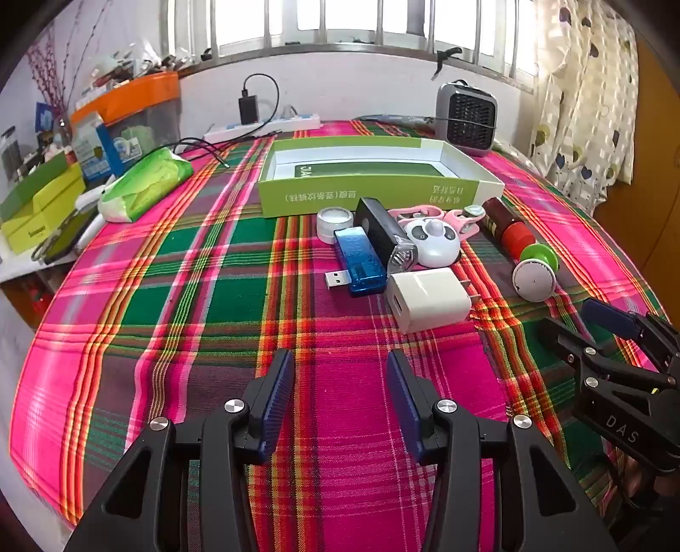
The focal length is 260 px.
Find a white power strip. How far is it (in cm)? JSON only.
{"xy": [303, 121], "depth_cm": 46.5}
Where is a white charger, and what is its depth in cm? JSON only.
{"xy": [423, 299], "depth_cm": 13.0}
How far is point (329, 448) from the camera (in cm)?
9.7
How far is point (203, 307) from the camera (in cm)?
15.2
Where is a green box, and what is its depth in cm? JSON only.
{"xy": [303, 167], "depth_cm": 30.1}
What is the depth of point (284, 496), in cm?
8.1
